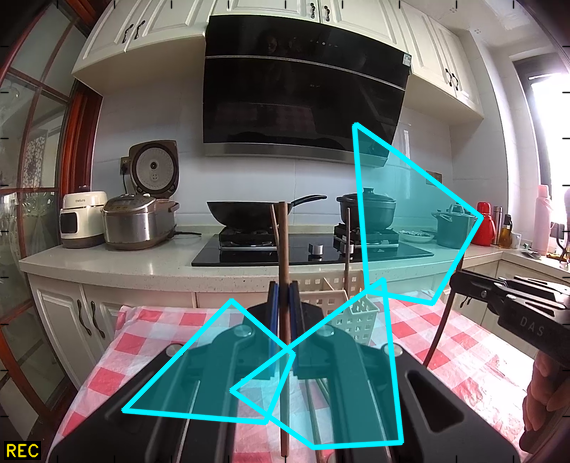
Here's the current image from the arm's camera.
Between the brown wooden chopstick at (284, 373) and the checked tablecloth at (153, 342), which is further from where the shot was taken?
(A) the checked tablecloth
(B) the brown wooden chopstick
A
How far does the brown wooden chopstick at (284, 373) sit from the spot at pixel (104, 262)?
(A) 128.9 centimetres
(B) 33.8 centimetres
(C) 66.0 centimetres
C
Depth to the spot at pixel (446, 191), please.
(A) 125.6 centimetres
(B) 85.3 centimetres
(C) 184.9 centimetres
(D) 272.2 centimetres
A
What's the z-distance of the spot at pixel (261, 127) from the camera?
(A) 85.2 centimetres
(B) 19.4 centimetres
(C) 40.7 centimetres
A
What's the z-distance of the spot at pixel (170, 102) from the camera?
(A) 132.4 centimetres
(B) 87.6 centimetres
B
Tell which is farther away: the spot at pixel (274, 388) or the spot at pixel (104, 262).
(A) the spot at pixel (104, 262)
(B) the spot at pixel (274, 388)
A
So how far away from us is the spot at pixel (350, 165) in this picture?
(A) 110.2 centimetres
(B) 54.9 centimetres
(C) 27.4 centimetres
A
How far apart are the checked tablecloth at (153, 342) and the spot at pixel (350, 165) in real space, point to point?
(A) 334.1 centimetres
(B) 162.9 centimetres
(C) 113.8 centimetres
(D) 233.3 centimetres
C
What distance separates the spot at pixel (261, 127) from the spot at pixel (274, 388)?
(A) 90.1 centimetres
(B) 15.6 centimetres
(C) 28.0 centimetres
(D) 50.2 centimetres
A
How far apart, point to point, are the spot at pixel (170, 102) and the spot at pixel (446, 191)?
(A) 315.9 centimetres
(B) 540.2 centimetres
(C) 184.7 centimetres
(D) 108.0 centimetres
C
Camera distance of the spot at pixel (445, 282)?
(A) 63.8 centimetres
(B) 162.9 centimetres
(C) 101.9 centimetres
A
